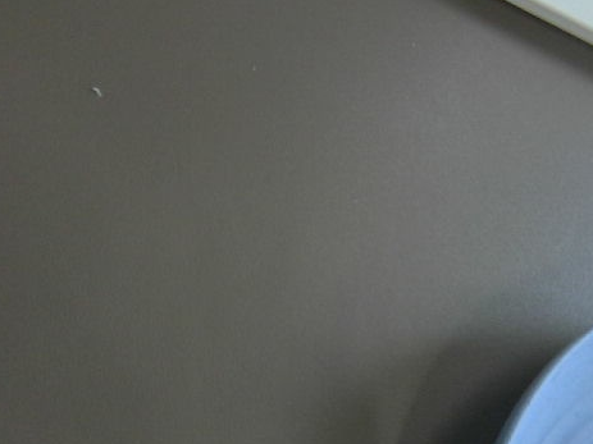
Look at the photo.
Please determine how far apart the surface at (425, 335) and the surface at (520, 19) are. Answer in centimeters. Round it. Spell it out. Fifteen centimetres.
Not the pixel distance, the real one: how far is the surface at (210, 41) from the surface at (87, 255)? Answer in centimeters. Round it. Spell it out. Nine centimetres.
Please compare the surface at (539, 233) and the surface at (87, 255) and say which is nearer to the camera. The surface at (87, 255).
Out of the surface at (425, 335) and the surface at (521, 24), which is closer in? The surface at (425, 335).
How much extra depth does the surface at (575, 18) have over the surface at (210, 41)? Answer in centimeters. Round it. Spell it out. Four centimetres.
